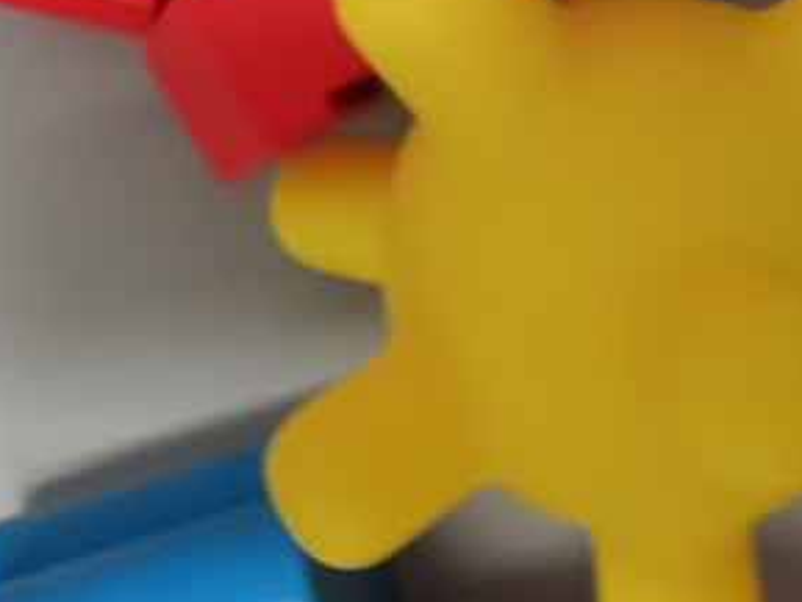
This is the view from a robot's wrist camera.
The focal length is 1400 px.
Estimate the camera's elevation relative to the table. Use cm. ~15.4 centimetres
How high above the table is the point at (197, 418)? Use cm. ~0.0 centimetres
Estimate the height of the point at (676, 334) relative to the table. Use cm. ~5.8 centimetres
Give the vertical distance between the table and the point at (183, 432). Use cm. ~0.0 centimetres
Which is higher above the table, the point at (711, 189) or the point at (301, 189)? the point at (711, 189)
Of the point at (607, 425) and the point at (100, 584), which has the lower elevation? the point at (100, 584)
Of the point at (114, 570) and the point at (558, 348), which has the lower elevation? the point at (114, 570)
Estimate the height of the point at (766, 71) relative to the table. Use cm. ~4.2 centimetres
